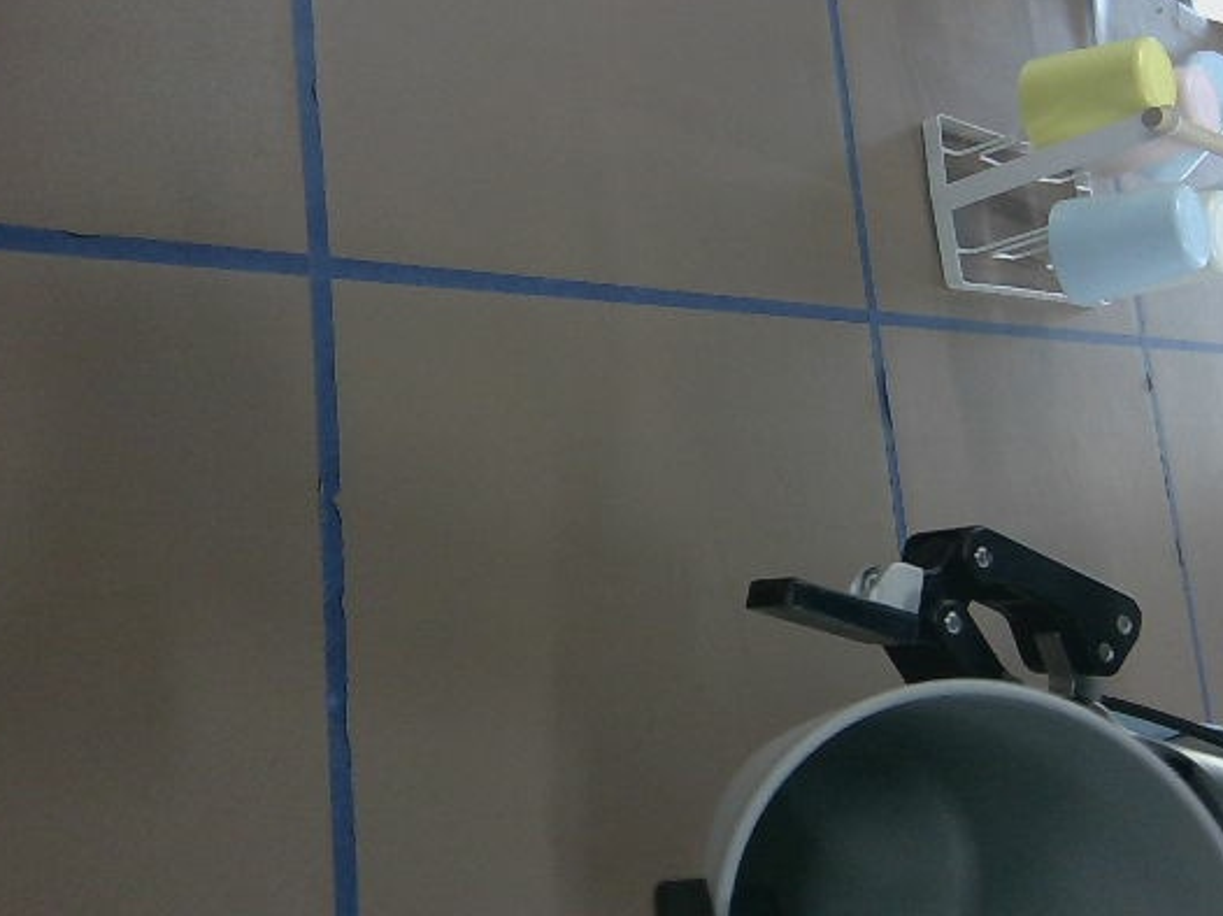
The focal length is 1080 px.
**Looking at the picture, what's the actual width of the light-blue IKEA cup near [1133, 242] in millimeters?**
66 mm

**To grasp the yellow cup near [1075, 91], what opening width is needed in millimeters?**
56 mm

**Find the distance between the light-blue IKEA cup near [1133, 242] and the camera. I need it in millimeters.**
750 mm

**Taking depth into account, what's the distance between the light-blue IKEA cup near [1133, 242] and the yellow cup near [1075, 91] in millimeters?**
112 mm

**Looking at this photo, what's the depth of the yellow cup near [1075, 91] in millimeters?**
732 mm

